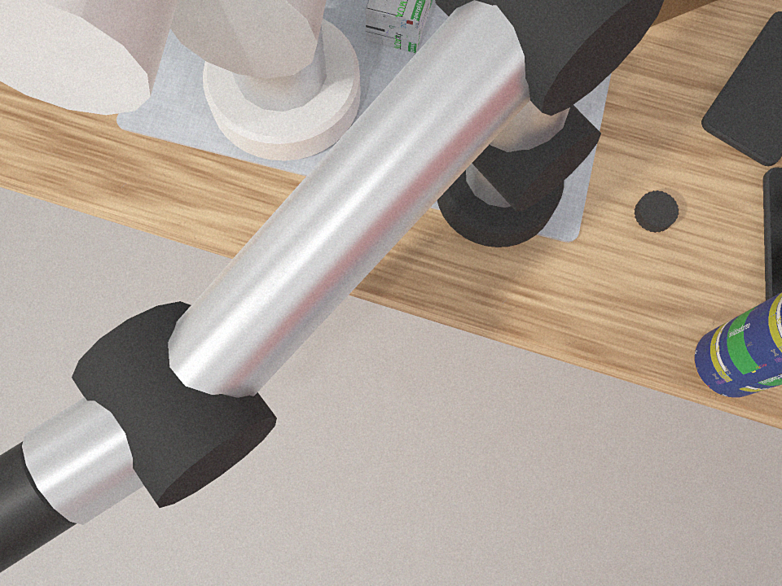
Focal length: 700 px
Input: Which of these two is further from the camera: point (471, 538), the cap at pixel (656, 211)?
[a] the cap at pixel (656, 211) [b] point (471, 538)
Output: b
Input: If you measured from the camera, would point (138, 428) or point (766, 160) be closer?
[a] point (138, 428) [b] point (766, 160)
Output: a
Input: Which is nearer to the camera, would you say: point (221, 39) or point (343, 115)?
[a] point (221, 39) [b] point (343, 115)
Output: a
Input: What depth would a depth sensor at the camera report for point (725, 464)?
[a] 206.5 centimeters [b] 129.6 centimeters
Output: b
